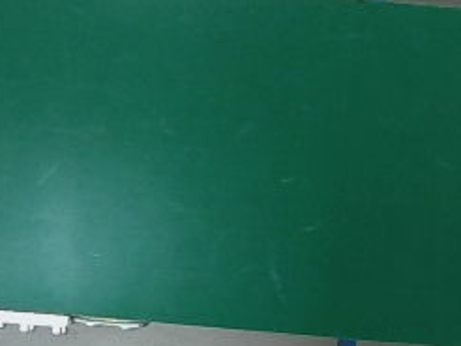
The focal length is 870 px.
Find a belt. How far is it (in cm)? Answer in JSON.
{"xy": [394, 167], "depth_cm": 38.2}
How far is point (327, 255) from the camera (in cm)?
38.4
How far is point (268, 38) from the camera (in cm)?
37.8
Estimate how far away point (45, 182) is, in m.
0.384
